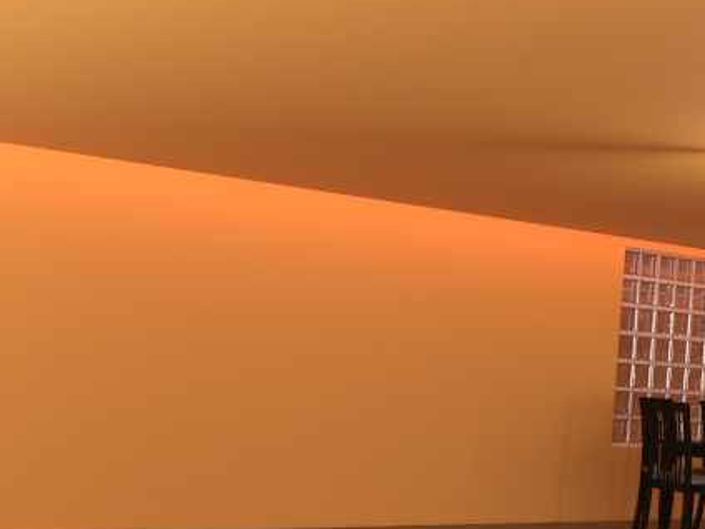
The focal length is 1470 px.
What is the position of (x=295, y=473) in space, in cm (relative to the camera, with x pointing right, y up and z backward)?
(-30, -109, -766)

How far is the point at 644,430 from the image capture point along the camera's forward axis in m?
8.69

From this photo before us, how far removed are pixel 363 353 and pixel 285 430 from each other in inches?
25.8

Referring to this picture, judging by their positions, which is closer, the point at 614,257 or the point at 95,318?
the point at 95,318

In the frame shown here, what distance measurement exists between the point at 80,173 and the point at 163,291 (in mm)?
721

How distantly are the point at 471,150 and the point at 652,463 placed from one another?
10.5 feet

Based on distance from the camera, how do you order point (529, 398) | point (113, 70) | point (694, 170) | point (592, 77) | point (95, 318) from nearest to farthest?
point (592, 77) < point (113, 70) < point (694, 170) < point (95, 318) < point (529, 398)

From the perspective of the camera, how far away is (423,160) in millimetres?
5859

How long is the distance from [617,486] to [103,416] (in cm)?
381

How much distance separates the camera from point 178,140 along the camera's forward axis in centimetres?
571

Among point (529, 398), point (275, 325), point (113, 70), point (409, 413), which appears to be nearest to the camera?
point (113, 70)

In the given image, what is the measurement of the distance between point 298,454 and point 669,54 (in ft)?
14.5

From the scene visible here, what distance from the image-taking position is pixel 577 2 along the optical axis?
3181mm

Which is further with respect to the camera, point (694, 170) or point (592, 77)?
point (694, 170)

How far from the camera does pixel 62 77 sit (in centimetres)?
445

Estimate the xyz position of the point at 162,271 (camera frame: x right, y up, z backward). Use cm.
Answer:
(-92, -4, -712)

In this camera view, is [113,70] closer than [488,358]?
Yes

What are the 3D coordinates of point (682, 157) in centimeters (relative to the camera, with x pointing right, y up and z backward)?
(116, 37, -534)

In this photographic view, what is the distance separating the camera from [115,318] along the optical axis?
6948 millimetres

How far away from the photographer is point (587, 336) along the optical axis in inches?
360

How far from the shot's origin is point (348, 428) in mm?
7896

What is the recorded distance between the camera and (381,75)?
13.6ft

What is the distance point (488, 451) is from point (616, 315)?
4.45ft
